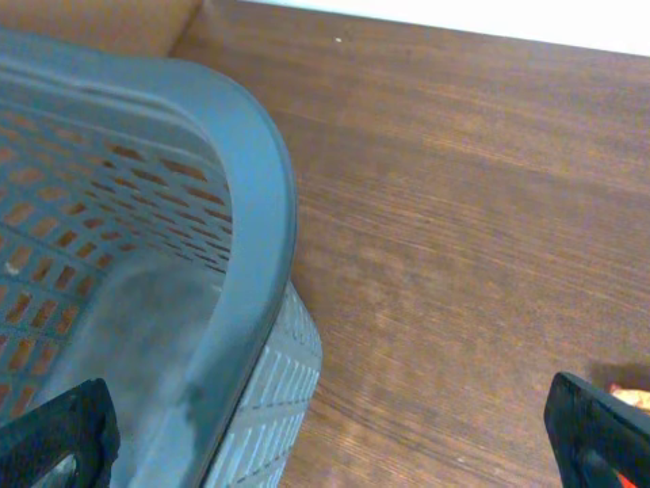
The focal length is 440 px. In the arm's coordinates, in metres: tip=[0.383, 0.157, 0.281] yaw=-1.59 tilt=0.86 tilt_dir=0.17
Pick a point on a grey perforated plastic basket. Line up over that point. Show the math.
Grey perforated plastic basket: at (26, 244)
Where the gripper would land: (407, 416)
Gap right in the picture ≈ -0.274 m
Gap up in the picture ≈ 0.118 m
Picture right, in the arm's axes = (cos(yaw), sin(yaw)) = (cos(-1.59), sin(-1.59)) = (-0.019, -1.000)
Picture up, in the arm's axes = (-sin(yaw), cos(yaw)) = (1.000, -0.019)
Move = gap right · picture right + gap up · picture up = -0.274 · (-0.019, -1.000) + 0.118 · (1.000, -0.019) = (0.123, 0.272) m
Target = tip + move = (0.383, 0.157) + (0.123, 0.272) = (0.506, 0.429) m
Distance to move = √(0.123² + 0.272²) = 0.299 m
Lined up before the move (within 0.02 m)? 0.299 ≥ 0.02, so no
